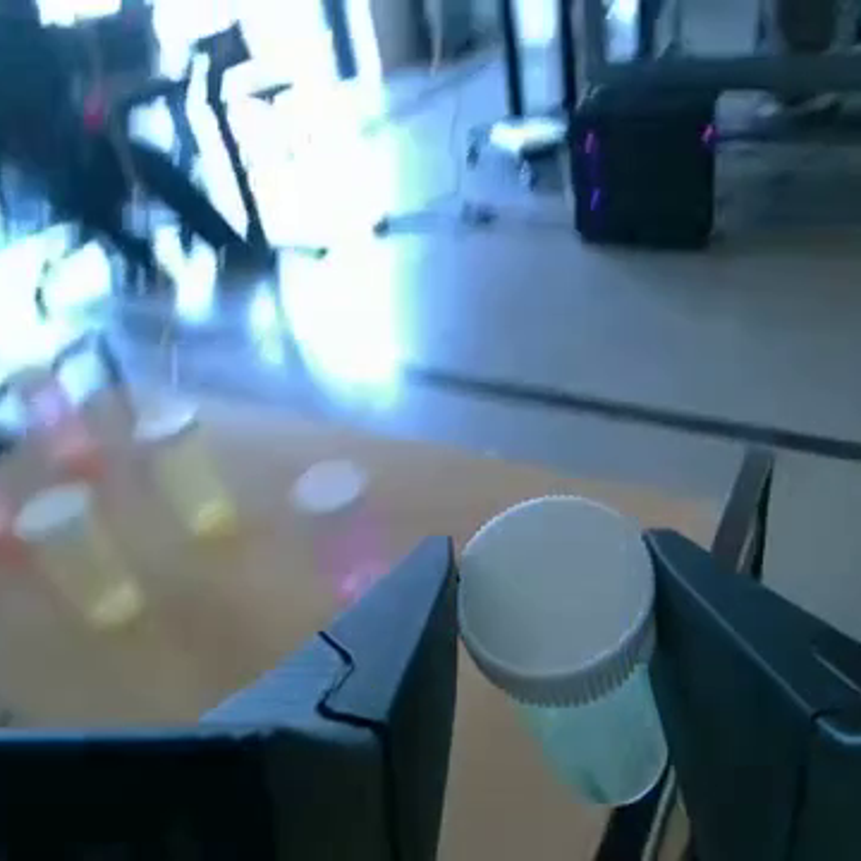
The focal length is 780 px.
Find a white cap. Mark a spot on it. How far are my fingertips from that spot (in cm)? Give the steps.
Where the fingertips would meet: pixel (556, 562), depth ≈ 10.9 cm
White cap: pixel (553, 601), depth ≈ 9.3 cm
Forward = object depth - fingertip depth = 9.3 - 10.9 = -1.6 cm
Right of the fingertips ≈ -0.2 cm
Down from the fingertips ≈ 0.2 cm
Total distance = sqrt(forward^2 + right^2 + down^2) = sqrt((-1.6)^2 + (-0.2)^2 + 0.2^2) = 1.6 cm
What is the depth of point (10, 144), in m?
2.04
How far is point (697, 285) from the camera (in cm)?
258.0
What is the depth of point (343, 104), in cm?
460.5
